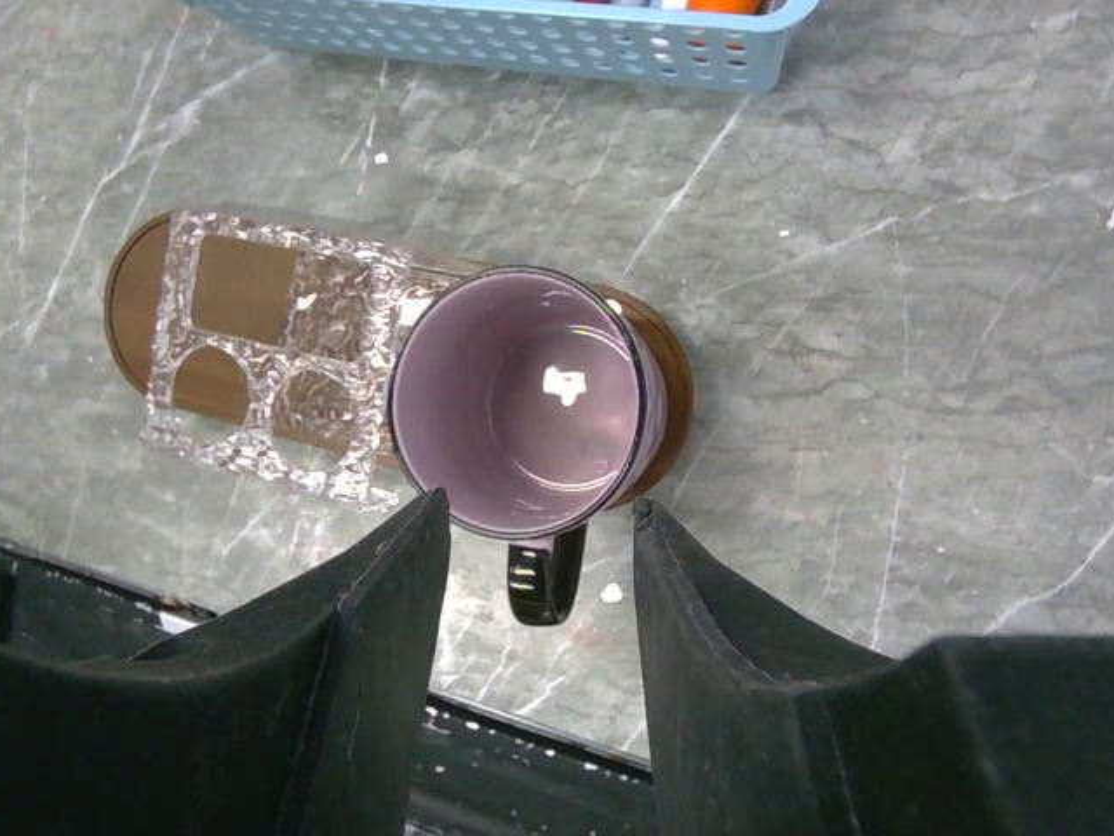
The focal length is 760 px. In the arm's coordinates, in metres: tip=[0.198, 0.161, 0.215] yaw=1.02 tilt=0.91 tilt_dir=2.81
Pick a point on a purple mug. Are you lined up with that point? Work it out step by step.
Purple mug: pixel (528, 384)
Spot straight below the gripper: (667, 461)
Offset right in the picture ≈ -0.061 m
Offset up in the picture ≈ 0.033 m
Picture right, in the arm's axes = (cos(yaw), sin(yaw)) = (cos(1.02), sin(1.02)) = (0.523, 0.852)
Picture up, in the arm's axes = (-sin(yaw), cos(yaw)) = (-0.852, 0.523)
Move = offset right × picture right + offset up × picture up = -0.061 × (0.523, 0.852) + 0.033 × (-0.852, 0.523) = (-0.060, -0.035) m
Goal = tip + move = (0.198, 0.161) + (-0.060, -0.035) = (0.138, 0.126) m
Length of the move = √((-0.060)² + (-0.035)²) = 0.069 m
Lined up (within 0.02 m)? 0.069 ≥ 0.02, so no
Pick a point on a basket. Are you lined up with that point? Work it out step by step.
Basket: pixel (702, 51)
Spot straight below the gripper: (667, 461)
Offset right in the picture ≈ 0.017 m
Offset up in the picture ≈ 0.160 m
Picture right, in the arm's axes = (cos(yaw), sin(yaw)) = (cos(1.02), sin(1.02)) = (0.523, 0.852)
Picture up, in the arm's axes = (-sin(yaw), cos(yaw)) = (-0.852, 0.523)
Move = offset right × picture right + offset up × picture up = 0.017 × (0.523, 0.852) + 0.160 × (-0.852, 0.523) = (-0.127, 0.098) m
Goal = tip + move = (0.198, 0.161) + (-0.127, 0.098) = (0.071, 0.259) m
Length of the move = √((-0.127)² + 0.098²) = 0.160 m
Lined up (within 0.02 m)? 0.160 ≥ 0.02, so no
